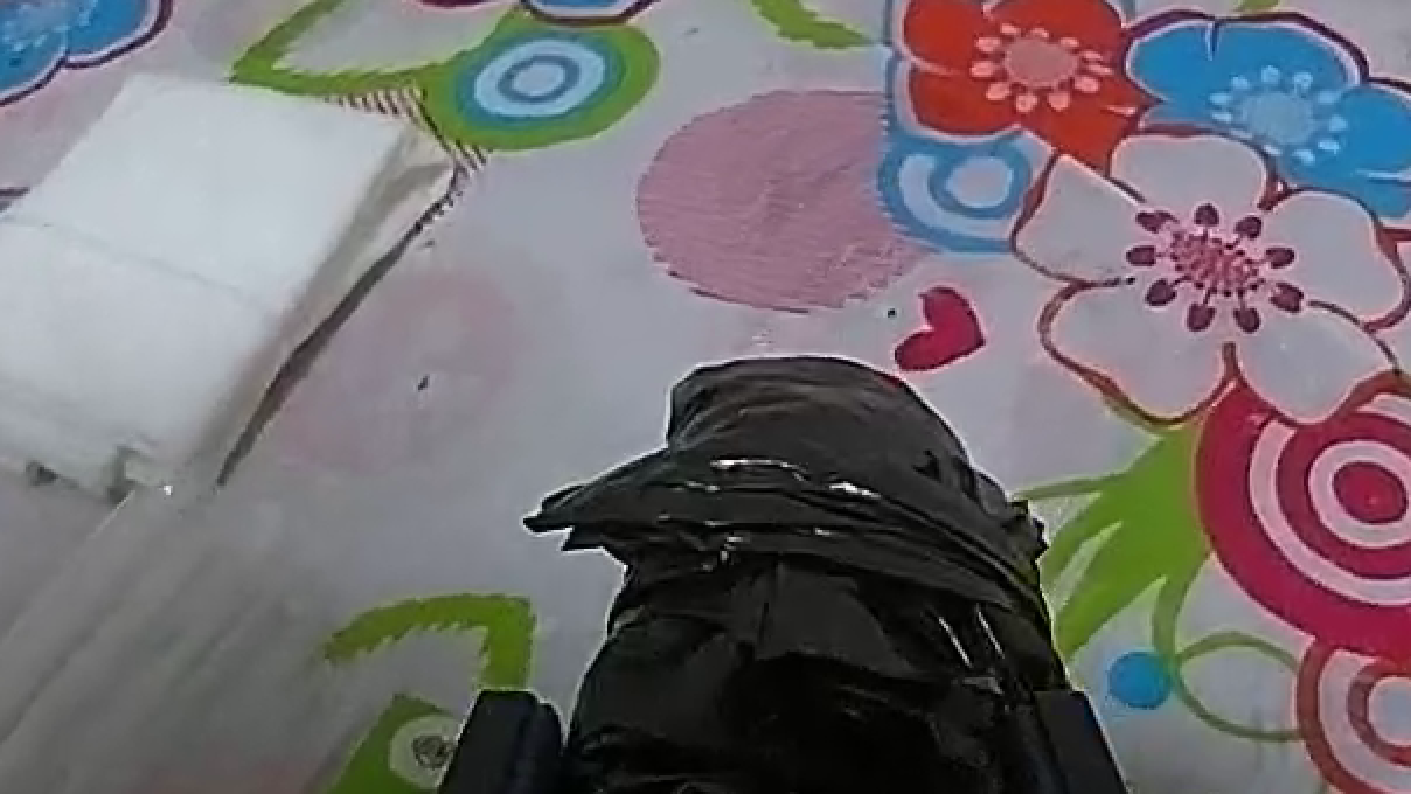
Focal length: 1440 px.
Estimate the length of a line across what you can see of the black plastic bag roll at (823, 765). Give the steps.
Physical span ≈ 3.4 cm
Opposite edges: (569, 761), (1001, 769)
Span in the image = √((1001 - 569)² + (769 - 761)²) = 432 px
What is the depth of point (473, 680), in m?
0.190
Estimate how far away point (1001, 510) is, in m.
0.152
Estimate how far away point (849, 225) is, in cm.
25.4
